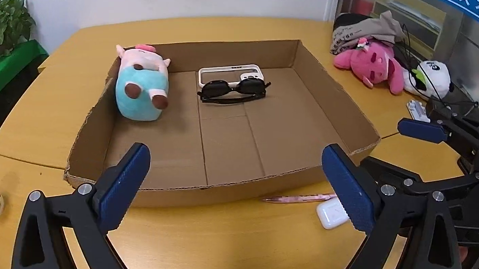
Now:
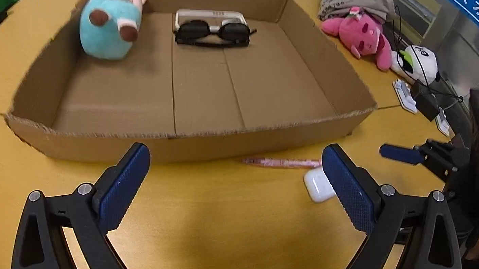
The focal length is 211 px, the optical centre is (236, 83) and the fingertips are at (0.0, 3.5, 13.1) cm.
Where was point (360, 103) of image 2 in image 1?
[366, 139]
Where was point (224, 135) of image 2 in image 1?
[246, 182]
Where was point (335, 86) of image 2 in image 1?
[345, 124]
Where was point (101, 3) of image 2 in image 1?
[132, 76]
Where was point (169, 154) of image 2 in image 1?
[203, 199]
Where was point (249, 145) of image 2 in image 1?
[268, 187]
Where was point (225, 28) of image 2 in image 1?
[242, 84]
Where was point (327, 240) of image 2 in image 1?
[338, 259]
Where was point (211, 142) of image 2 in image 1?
[235, 189]
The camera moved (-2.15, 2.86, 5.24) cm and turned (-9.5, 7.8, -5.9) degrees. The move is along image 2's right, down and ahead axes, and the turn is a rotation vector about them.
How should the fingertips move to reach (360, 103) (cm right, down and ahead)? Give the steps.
Match in image 1: (366, 139)
Lens distortion: too large to triangulate
Depth by eye ≈ 27.6 cm
Right of the camera ≈ 18.6 cm
Down from the camera ≈ 3.0 cm
Offset = (right, down, depth) - fingertips = (18.6, 3.0, 27.6) - (0.0, 3.5, 13.1) = (18.6, -0.5, 14.5) cm
Is that point where the fingertips would close? no
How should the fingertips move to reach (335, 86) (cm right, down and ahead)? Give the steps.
Match in image 1: (345, 124)
Lens distortion: too large to triangulate
Depth by eye ≈ 32.9 cm
Right of the camera ≈ 16.9 cm
Down from the camera ≈ 0.5 cm
Offset = (right, down, depth) - fingertips = (16.9, 0.5, 32.9) - (0.0, 3.5, 13.1) = (16.9, -3.0, 19.8) cm
Is that point where the fingertips would close? no
